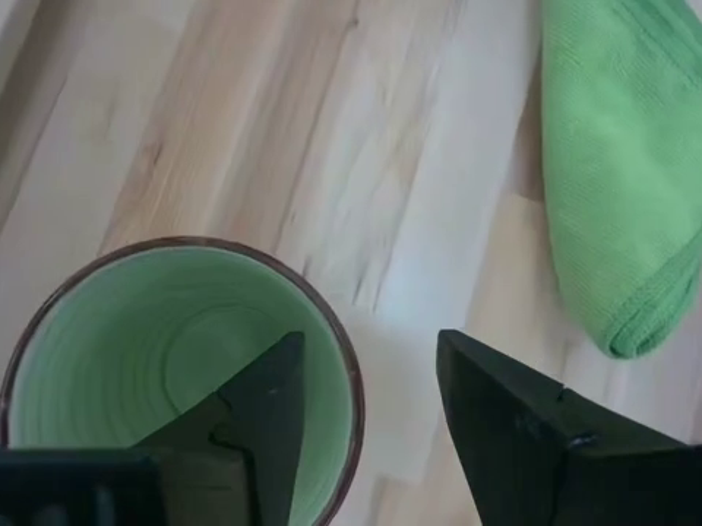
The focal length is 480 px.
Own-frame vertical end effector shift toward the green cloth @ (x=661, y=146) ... up
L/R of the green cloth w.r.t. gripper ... right
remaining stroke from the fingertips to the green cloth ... 13.0 centimeters
